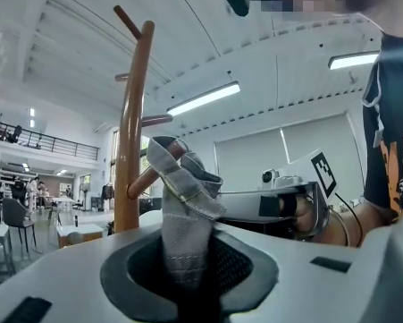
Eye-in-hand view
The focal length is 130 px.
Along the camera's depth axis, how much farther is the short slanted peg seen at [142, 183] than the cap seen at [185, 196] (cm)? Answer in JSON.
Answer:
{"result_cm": 7}
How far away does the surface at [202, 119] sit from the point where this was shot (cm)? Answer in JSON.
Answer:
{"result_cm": 320}
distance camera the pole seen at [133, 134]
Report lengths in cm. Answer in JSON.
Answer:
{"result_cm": 18}
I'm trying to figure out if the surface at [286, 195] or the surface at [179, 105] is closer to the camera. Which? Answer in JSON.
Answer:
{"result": "surface at [286, 195]"}
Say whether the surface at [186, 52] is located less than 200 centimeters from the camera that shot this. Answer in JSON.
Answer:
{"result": true}
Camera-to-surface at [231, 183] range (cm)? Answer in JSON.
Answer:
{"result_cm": 345}
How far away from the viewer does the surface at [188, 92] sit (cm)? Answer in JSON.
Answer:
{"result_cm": 217}
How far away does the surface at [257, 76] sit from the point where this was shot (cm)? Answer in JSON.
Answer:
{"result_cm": 190}
